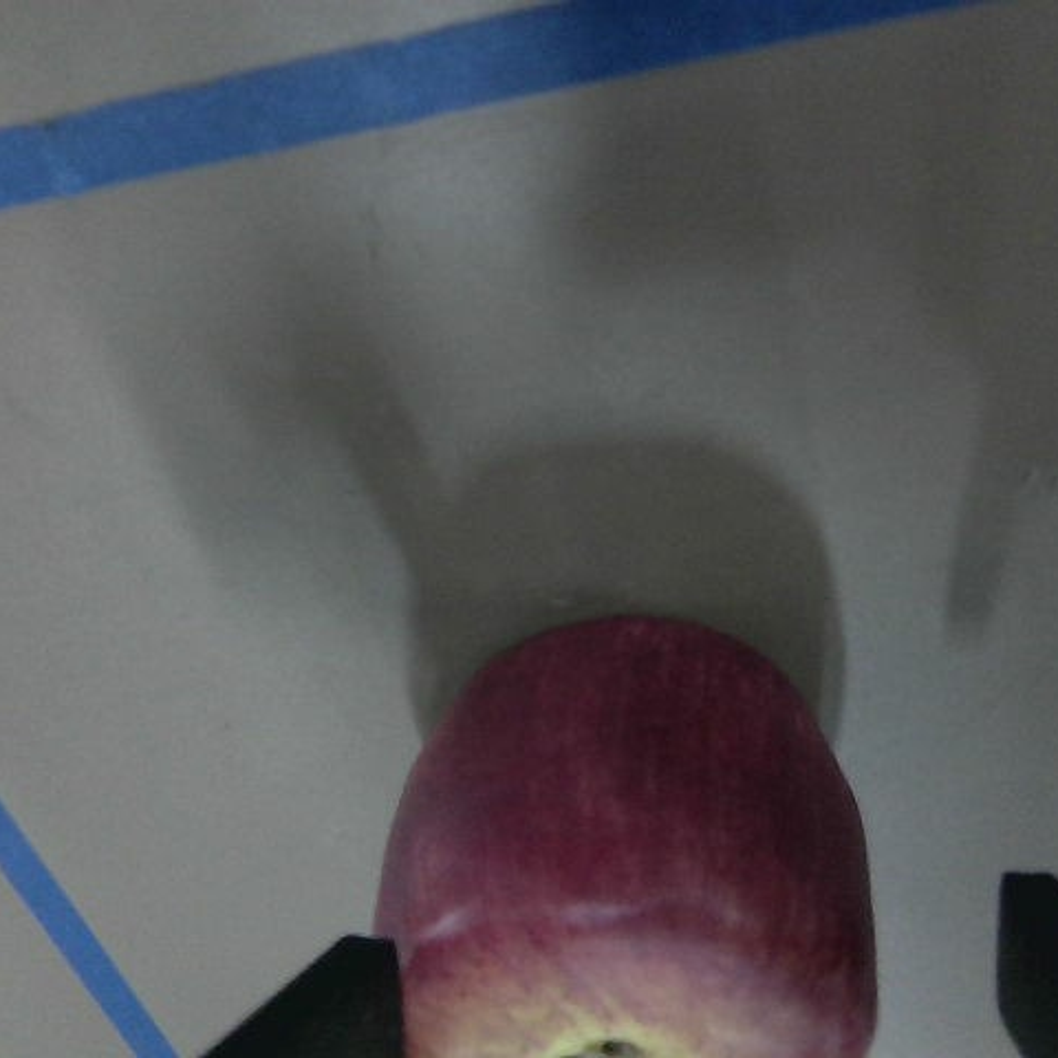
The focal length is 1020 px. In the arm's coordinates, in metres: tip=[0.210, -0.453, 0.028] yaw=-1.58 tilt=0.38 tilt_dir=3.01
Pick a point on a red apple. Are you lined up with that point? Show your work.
Red apple: at (627, 876)
Where the gripper would land: (680, 899)
Error right in the image ≈ -0.007 m
Error up in the image ≈ 0.024 m
Image right, in the arm's axes = (cos(yaw), sin(yaw)) = (cos(-1.58), sin(-1.58)) = (-0.009, -1.000)
Image up, in the arm's axes = (-sin(yaw), cos(yaw)) = (1.000, -0.009)
Move = error right * image right + error up * image up = -0.007 * (-0.009, -1.000) + 0.024 * (1.000, -0.009) = (0.024, 0.007) m
New position = tip + move = (0.210, -0.453) + (0.024, 0.007) = (0.234, -0.446) m
Distance to move = sqrt(0.024^2 + 0.007^2) = 0.025 m
Lined up (within 0.02 m)? 0.025 >= 0.02, so no
